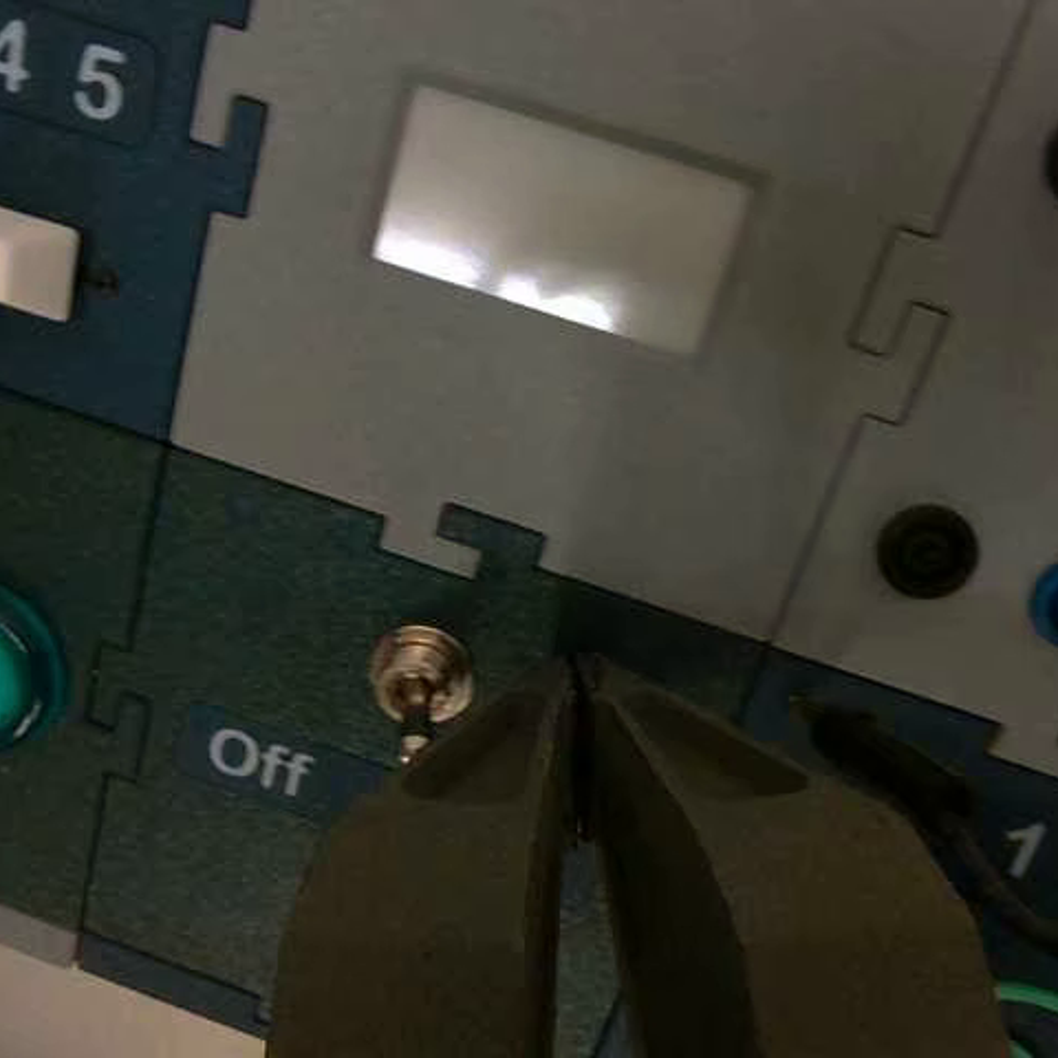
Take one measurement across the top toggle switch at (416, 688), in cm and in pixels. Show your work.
True size ≈ 1.7 cm
Edges: (376, 704), (471, 667)
Apparent size = √((471 - 376)² + (704 - 667)²) = 102 px
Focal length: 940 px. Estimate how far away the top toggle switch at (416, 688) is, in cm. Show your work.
Distance from the camera = focal length · true size / apparent size = 940 · 1.7 / 102 = 15.7 cm
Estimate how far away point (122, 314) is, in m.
0.15
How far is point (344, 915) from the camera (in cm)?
7.1
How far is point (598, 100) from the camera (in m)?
0.13
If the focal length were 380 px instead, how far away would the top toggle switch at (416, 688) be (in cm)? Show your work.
Distance from the camera = focal length · true size / apparent size = 380 · 1.7 / 102 = 6.3 cm
